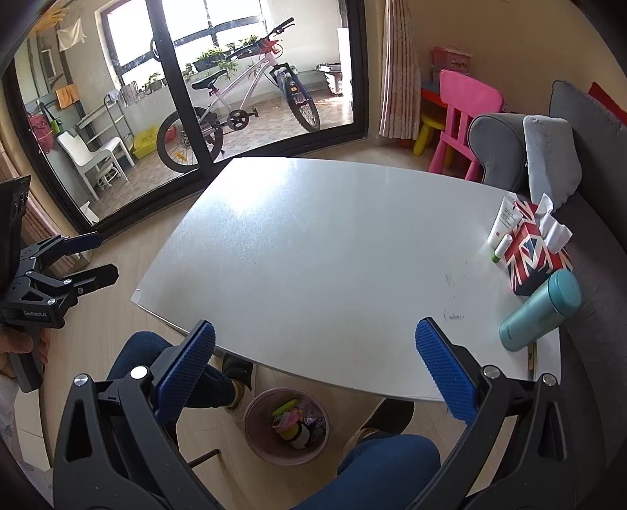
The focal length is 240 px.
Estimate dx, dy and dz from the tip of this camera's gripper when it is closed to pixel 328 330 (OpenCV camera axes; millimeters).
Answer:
(22, 80, 229)

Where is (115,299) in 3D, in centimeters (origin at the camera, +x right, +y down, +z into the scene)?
(-110.3, 25.2, 98.7)

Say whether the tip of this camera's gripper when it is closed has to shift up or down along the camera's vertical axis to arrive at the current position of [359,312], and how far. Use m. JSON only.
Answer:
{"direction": "down", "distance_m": 0.055}

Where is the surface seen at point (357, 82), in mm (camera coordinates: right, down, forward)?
(285, -1117, 1257)

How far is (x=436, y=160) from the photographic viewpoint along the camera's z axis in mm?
1195

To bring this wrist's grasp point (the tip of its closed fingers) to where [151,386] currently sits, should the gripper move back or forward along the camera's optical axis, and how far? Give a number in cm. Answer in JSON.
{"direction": "back", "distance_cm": 6.7}

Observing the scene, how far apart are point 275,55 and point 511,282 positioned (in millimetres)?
1773

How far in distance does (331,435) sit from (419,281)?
56.9cm

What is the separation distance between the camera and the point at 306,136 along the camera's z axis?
1.470 meters

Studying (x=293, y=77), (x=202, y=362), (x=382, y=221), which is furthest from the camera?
(x=293, y=77)

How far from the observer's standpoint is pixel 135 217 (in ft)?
4.335

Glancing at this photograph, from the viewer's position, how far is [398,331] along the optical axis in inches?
13.50

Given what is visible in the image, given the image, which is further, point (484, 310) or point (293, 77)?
point (293, 77)

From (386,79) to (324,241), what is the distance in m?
1.197

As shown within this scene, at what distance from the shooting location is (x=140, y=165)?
1.993 metres

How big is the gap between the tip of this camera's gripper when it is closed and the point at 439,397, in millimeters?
284

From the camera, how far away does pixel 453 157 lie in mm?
1260

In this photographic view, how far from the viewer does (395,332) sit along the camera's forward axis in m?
0.341

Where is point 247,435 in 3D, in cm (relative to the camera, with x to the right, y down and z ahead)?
(-16.0, 43.1, 44.1)

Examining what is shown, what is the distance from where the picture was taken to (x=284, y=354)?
0.342 meters

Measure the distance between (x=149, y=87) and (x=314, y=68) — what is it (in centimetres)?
193.8

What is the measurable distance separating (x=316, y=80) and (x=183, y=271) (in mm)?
2739

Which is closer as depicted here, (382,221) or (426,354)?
(426,354)

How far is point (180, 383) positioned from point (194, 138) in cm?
147.8

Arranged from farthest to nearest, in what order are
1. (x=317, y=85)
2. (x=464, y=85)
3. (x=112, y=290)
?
1. (x=317, y=85)
2. (x=112, y=290)
3. (x=464, y=85)

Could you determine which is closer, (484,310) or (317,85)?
(484,310)

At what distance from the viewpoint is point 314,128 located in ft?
5.200
